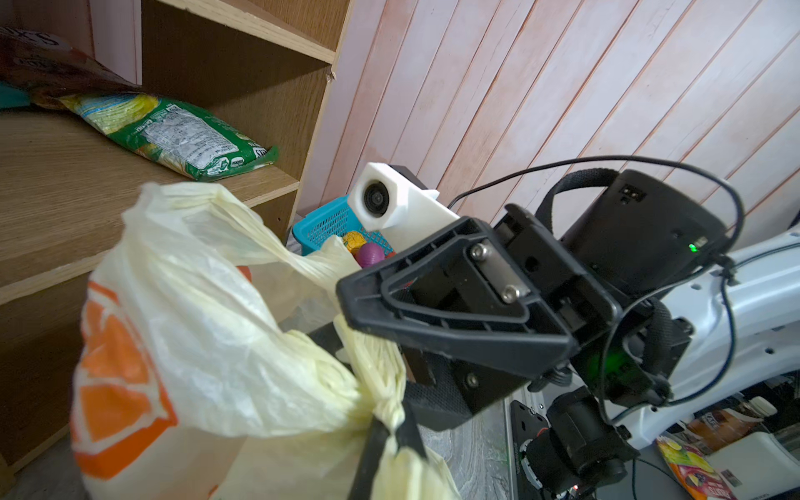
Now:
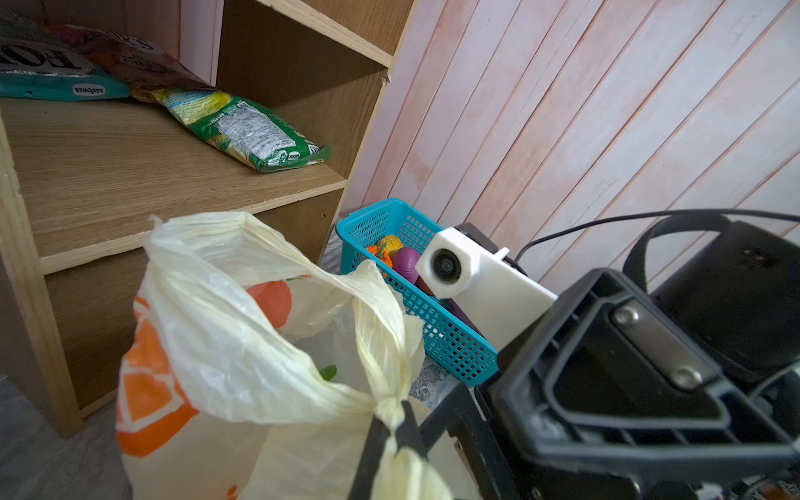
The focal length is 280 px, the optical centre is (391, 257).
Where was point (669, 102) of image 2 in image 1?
[601, 90]
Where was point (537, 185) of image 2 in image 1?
[490, 172]
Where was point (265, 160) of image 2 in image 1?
[204, 170]
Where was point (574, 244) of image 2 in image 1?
hidden
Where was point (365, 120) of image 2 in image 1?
[313, 118]
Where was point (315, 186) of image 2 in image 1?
[264, 191]
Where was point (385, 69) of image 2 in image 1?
[328, 65]
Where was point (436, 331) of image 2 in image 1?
hidden
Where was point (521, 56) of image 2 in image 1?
[467, 46]
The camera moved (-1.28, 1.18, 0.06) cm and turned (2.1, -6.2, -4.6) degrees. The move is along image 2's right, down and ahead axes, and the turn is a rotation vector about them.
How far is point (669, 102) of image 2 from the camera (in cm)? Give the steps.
Match in image 1: (601, 90)
Lens distortion: small, but non-square pixels can throw off triangulation
Estimated depth ~ 45.6 cm
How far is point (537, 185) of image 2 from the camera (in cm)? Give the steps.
Match in image 1: (490, 172)
Lens distortion: small
Corrected for the turn = (490, 172) rotated by (-2.1, 6.2, 4.6) degrees = (531, 189)
Parallax in x = 531 - 537 = -6 px, too small to triangulate
Estimated depth ~ 56.6 cm
